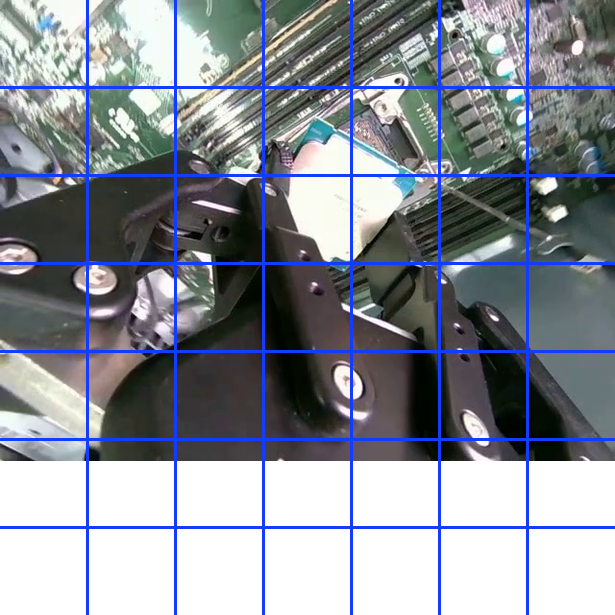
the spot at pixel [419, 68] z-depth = 18.8 cm.
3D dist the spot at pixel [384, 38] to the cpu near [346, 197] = 8.8 cm.
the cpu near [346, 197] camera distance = 14.8 cm.
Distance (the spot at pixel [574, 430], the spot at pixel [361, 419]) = 5.9 cm.
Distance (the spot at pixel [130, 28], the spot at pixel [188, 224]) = 13.7 cm.
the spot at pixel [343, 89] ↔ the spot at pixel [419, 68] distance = 3.9 cm.
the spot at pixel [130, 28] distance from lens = 18.5 cm.
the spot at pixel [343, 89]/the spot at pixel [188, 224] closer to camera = The spot at pixel [188, 224].
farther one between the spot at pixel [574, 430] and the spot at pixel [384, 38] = The spot at pixel [384, 38].
